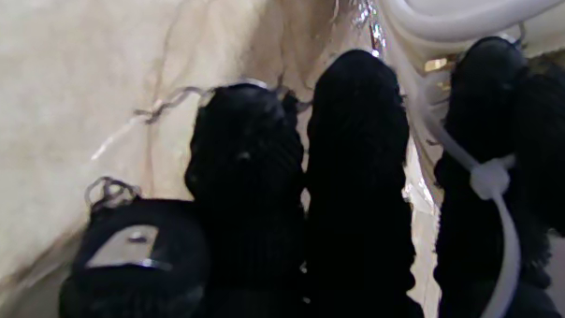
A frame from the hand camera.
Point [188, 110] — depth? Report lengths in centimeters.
It's about 14.1 cm away.
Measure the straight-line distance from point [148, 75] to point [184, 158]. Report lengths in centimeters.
That's roughly 2.4 cm.
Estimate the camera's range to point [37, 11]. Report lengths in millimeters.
Roughly 103 mm from the viewpoint.
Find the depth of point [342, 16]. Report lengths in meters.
Its depth is about 0.235 m.
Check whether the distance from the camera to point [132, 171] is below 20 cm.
yes
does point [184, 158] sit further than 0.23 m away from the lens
no
